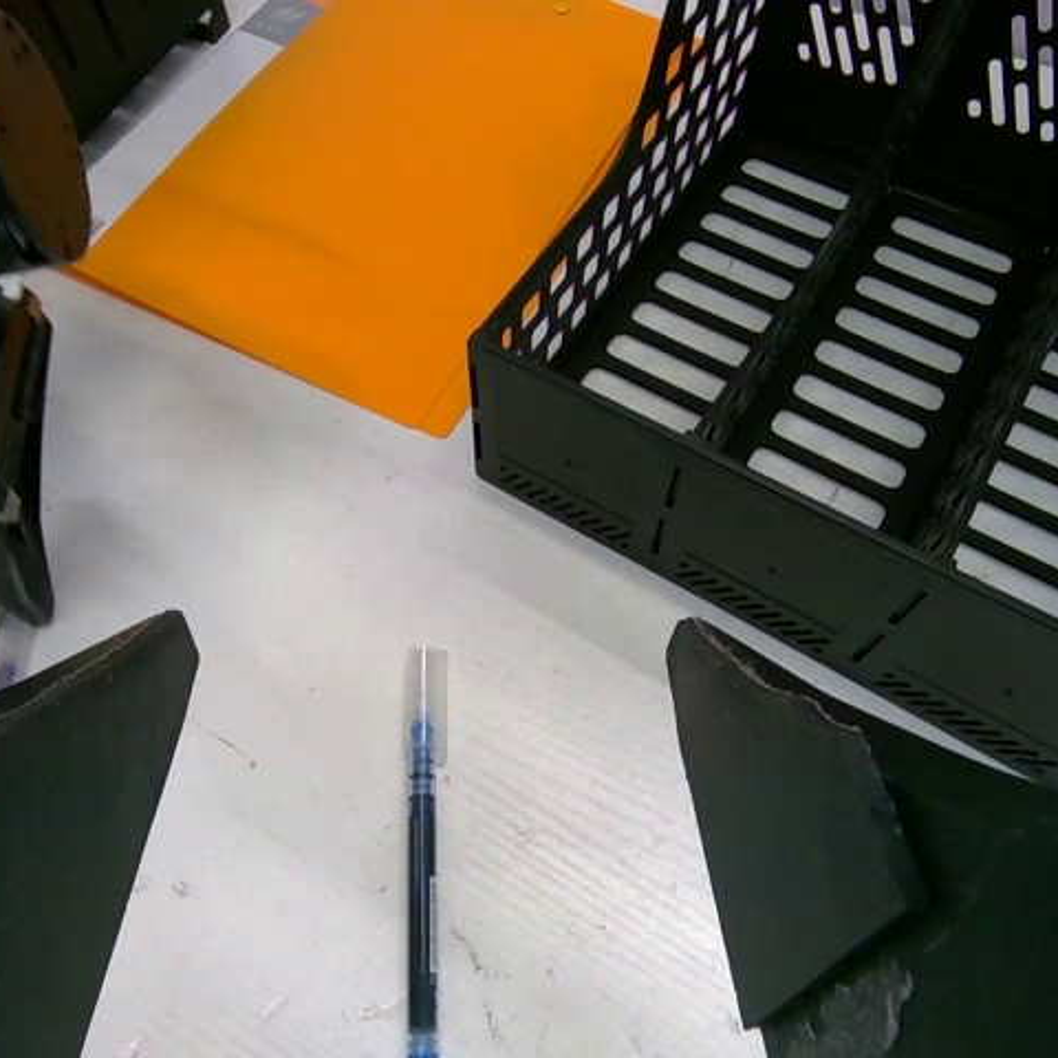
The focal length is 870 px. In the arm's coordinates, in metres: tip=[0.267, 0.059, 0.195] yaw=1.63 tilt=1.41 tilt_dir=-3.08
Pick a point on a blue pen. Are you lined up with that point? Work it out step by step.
Blue pen: pixel (424, 662)
Where the gripper would land if it went straight down: (466, 843)
Offset right in the picture ≈ -0.016 m
Offset up in the picture ≈ 0.067 m
Picture right, in the arm's axes = (cos(yaw), sin(yaw)) = (cos(1.63), sin(1.63)) = (-0.059, 0.998)
Picture up, in the arm's axes = (-sin(yaw), cos(yaw)) = (-0.998, -0.059)
Move = offset right · picture right + offset up · picture up = -0.016 · (-0.059, 0.998) + 0.067 · (-0.998, -0.059) = (-0.066, -0.020) m
Target = tip + move = (0.267, 0.059) + (-0.066, -0.020) = (0.201, 0.039) m
Length of the move = √((-0.066)² + (-0.020)²) = 0.069 m
Lined up (within 0.02 m)? 0.069 ≥ 0.02, so no
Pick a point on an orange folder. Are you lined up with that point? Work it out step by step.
Orange folder: pixel (349, 219)
Where the gripper would land if it went straight down: (466, 843)
Offset right in the picture ≈ -0.062 m
Offset up in the picture ≈ 0.306 m
Picture right, in the arm's axes = (cos(yaw), sin(yaw)) = (cos(1.63), sin(1.63)) = (-0.059, 0.998)
Picture up, in the arm's axes = (-sin(yaw), cos(yaw)) = (-0.998, -0.059)
Move = offset right · picture right + offset up · picture up = -0.062 · (-0.059, 0.998) + 0.306 · (-0.998, -0.059) = (-0.302, -0.080) m
Target = tip + move = (0.267, 0.059) + (-0.302, -0.080) = (-0.035, -0.021) m
Length of the move = √((-0.302)² + (-0.080)²) = 0.312 m
Lined up (within 0.02 m)? 0.312 ≥ 0.02, so no
